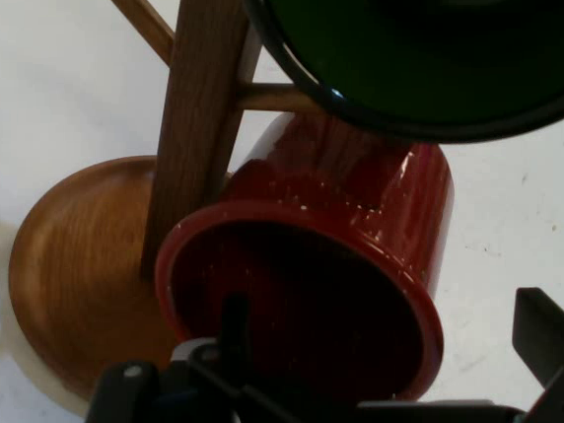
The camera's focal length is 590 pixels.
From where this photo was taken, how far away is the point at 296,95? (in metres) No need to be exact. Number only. 0.20
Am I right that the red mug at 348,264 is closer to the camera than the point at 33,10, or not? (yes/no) yes
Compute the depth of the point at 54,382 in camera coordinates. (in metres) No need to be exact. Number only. 0.27
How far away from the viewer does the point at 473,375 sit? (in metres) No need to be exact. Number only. 0.32
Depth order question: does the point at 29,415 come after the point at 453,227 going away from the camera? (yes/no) no
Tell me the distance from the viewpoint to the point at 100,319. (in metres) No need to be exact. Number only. 0.28
